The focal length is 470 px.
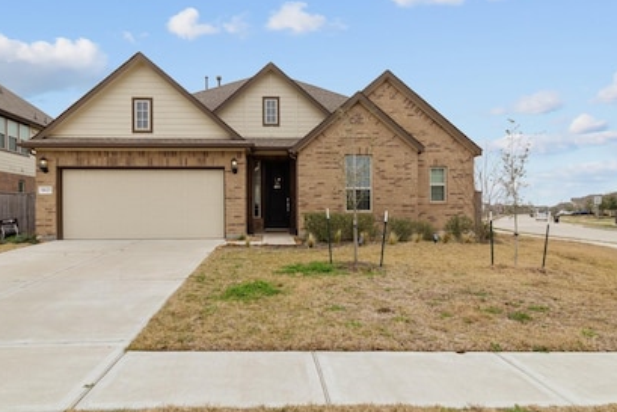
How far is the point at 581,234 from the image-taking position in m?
28.5

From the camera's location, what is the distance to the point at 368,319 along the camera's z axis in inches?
238

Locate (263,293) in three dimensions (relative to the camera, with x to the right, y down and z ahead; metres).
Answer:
(-0.71, 1.38, 7.36)

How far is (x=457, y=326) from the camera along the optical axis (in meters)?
5.79

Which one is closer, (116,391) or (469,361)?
(116,391)

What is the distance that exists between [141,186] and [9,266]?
20.7 feet

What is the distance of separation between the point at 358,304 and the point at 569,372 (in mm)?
2985

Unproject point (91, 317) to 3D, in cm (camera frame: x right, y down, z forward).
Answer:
(-284, 146, 604)

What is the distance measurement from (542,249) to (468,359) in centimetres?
1181

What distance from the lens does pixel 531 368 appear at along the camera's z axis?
443 cm

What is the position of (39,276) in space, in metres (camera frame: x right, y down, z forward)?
(-5.13, 1.36, 8.84)

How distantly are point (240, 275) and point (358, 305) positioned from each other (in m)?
3.05

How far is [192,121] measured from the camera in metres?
16.6

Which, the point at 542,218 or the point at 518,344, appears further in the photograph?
the point at 542,218

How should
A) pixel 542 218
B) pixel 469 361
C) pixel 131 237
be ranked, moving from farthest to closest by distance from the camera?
pixel 131 237
pixel 542 218
pixel 469 361

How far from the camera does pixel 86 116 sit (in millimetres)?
16425

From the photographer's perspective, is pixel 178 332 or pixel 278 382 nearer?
pixel 278 382

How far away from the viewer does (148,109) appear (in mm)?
16632

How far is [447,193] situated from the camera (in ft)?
57.9

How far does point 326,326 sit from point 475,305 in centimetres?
253

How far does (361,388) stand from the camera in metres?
3.87

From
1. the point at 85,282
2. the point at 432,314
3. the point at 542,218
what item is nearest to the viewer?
the point at 432,314

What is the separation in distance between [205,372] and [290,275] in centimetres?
496
